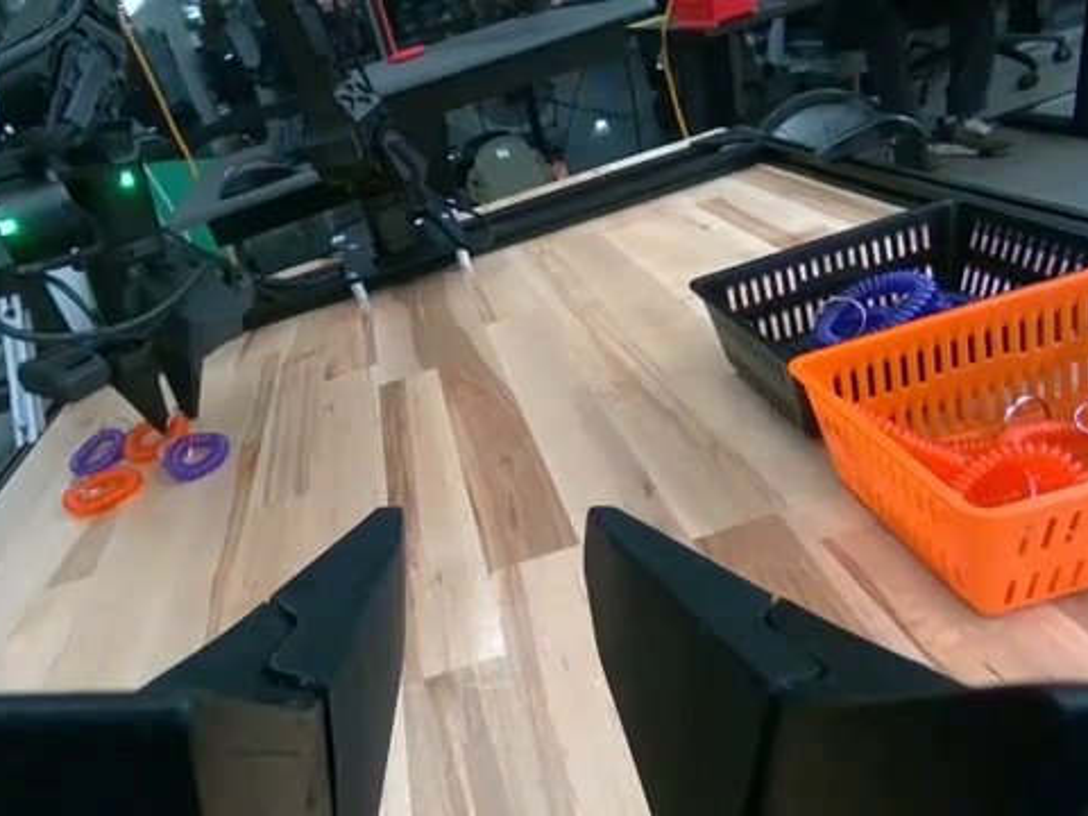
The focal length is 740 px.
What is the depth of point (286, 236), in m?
1.078
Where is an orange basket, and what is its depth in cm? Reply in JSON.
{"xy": [1050, 341], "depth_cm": 30.4}
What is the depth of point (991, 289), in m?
0.378
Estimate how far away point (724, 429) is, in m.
0.372
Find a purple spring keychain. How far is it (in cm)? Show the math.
Pixel: (193, 454)
Edges: (162, 466), (227, 447)
Apparent span = sqrt((227 - 162)^2 + (466 - 447)^2) = 68 px
Real span ≈ 4.8 cm
Distance = focal length * real span / apparent span = 740 * 4.8 / 68 = 52.2 cm
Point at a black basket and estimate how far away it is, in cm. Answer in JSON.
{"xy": [984, 250], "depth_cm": 38.0}
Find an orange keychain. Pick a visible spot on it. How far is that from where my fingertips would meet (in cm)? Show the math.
Where the fingertips would meet: pixel (508, 537), depth ≈ 10.9 cm
Orange keychain: pixel (98, 495), depth ≈ 50.7 cm
Forward = object depth - fingertip depth = 50.7 - 10.9 = 39.8 cm
Right of the fingertips ≈ -24.4 cm
Down from the fingertips ≈ 3.9 cm
Distance = sqrt(forward^2 + right^2 + down^2) = sqrt(39.8^2 + (-24.4)^2 + 3.9^2) = 46.8 cm
